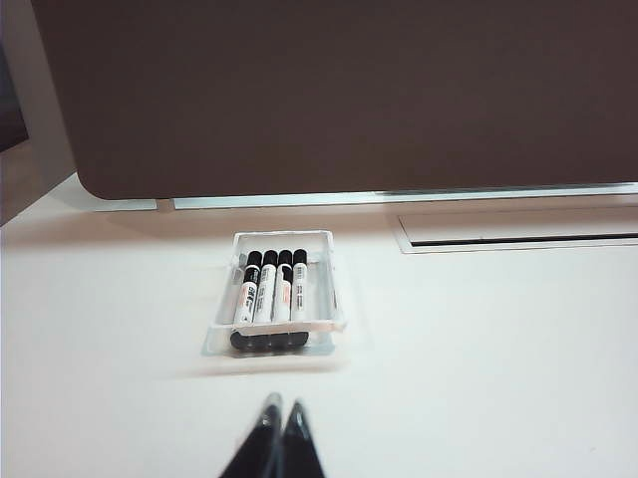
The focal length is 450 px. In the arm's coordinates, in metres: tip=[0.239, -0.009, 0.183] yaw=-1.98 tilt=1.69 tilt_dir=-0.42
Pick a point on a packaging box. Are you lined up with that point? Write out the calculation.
Packaging box: at (317, 289)
Spot straight below the gripper: below the image
Gap right in the image ≈ -0.006 m
Gap up in the image ≈ 0.305 m
Image right, in the arm's axes = (cos(yaw), sin(yaw)) = (cos(-1.98), sin(-1.98)) = (-0.398, -0.917)
Image up, in the arm's axes = (-sin(yaw), cos(yaw)) = (0.917, -0.398)
Move = gap right × image right + gap up × image up = -0.006 × (-0.398, -0.917) + 0.305 × (0.917, -0.398) = (0.282, -0.116) m
New position = tip + move = (0.239, -0.009) + (0.282, -0.116) = (0.521, -0.125) m
Length of the move = √(0.282² + (-0.116)²) = 0.305 m
Lined up (within 0.02 m)? 0.305 ≥ 0.02, so no
